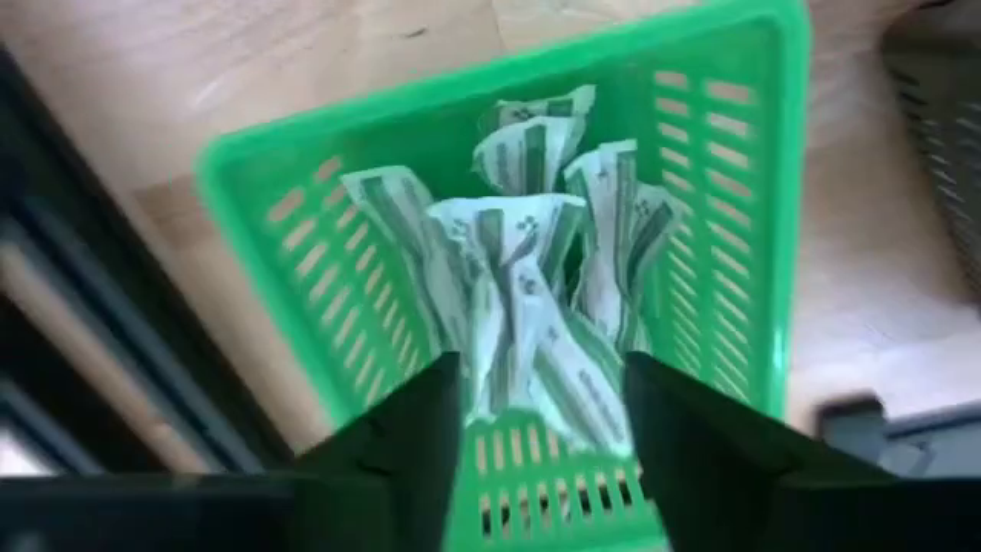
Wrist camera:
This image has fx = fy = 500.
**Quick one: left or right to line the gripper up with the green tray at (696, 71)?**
Right

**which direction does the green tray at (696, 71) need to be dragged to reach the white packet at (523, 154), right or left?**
Left

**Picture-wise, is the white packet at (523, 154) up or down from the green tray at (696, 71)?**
Down

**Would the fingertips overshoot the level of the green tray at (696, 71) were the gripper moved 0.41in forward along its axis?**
No

